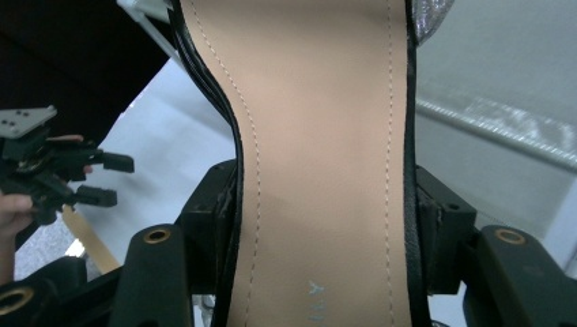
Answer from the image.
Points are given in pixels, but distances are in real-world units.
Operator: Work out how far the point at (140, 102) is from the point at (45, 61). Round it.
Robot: 85 cm
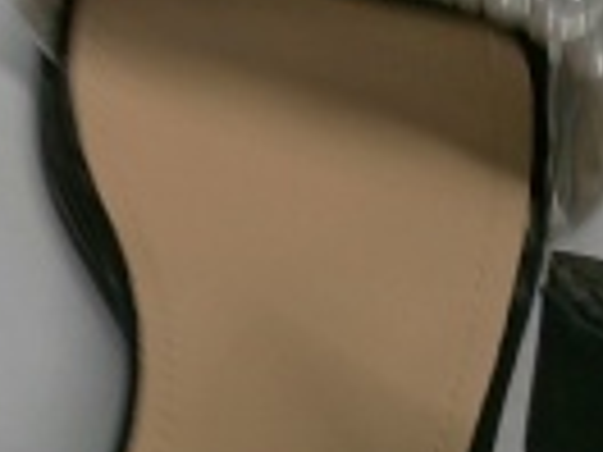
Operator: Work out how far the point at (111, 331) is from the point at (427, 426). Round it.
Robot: 6 cm
